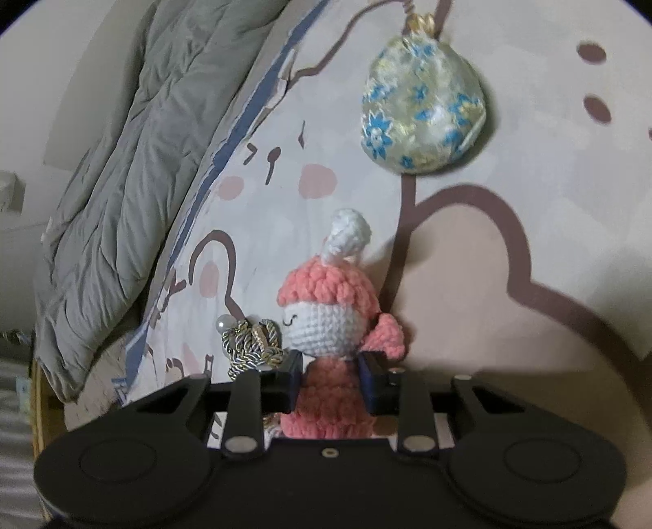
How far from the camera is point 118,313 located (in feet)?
1.746

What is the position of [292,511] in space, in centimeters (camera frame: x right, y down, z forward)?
(-0.7, 3.8, 3.9)

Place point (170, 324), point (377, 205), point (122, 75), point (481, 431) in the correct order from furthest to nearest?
point (122, 75) → point (170, 324) → point (377, 205) → point (481, 431)

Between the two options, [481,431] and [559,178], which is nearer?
[481,431]

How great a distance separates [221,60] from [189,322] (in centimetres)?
42.5

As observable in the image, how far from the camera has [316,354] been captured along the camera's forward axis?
0.132 meters

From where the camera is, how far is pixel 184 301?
0.344m

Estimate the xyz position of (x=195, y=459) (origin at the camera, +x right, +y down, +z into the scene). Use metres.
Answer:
(-0.027, 0.035, 0.048)

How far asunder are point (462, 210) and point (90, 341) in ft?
2.373

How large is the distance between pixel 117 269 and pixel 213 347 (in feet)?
1.269

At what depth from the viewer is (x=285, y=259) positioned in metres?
0.236

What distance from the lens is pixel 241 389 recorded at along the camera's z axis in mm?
82

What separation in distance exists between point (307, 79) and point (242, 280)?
204 mm

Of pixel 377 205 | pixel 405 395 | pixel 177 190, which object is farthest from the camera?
pixel 177 190

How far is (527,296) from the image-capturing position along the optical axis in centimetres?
11.6

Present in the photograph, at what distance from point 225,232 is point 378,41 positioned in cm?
23.9

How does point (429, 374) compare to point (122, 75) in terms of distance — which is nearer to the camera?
point (429, 374)

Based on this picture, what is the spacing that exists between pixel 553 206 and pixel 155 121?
58.8 centimetres

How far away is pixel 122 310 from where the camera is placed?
0.538 meters

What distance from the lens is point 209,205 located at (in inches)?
13.02

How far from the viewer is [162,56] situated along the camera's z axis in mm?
455

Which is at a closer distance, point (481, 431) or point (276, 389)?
point (481, 431)

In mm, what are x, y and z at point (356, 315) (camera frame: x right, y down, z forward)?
(11, 15, 136)
